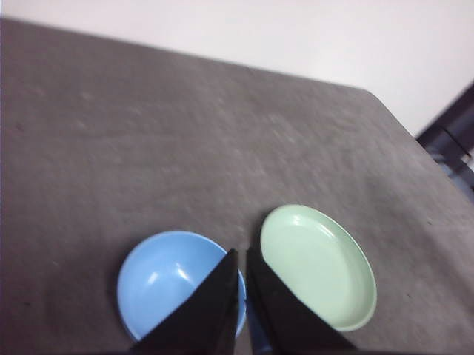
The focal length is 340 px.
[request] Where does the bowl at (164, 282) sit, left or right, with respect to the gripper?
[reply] left
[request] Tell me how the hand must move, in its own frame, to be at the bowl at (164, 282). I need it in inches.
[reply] 3.6 inches left, 7.0 inches down, 8.5 inches forward
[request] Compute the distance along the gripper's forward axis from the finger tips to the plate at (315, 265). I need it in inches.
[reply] roughly 13.0 inches
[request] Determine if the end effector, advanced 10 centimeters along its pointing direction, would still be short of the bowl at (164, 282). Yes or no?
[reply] yes
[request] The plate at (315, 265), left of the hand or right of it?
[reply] right
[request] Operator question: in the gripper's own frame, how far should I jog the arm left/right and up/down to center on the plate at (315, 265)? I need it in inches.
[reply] 4.3 inches right, 9.2 inches down
